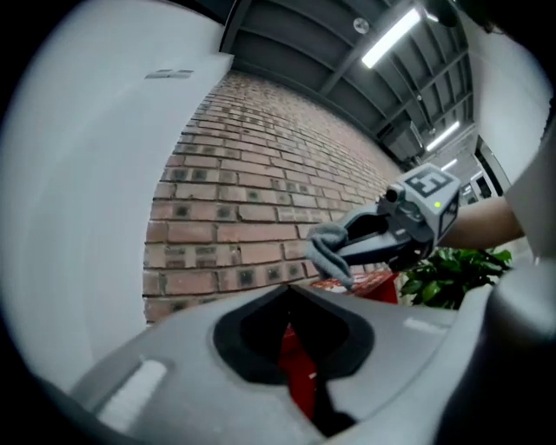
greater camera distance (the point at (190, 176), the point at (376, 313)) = point at (190, 176)
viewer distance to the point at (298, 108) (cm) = 93.0
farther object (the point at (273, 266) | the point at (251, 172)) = point at (251, 172)
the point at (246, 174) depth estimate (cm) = 41.7
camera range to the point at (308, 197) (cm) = 50.3
